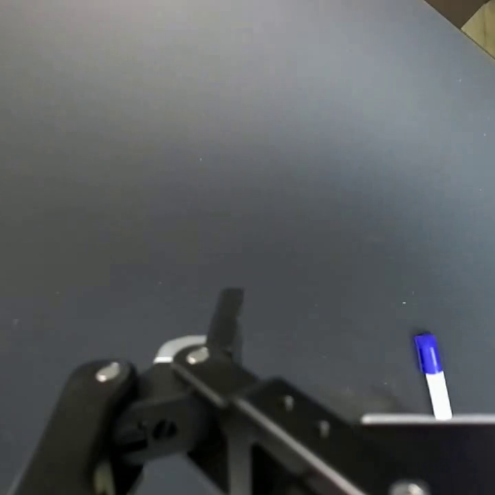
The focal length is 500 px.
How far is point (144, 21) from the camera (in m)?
0.460
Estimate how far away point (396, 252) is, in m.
0.476
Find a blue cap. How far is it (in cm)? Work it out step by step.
Position in the image: (425, 341)
Edges: (423, 333), (432, 373)
Apparent span = sqrt((432 - 423)^2 + (373 - 333)^2) = 41 px
True span ≈ 4.0 cm
Distance from the camera = focal length * true span / apparent span = 500 * 4.0 / 41 = 48.8 cm
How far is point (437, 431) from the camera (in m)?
0.094
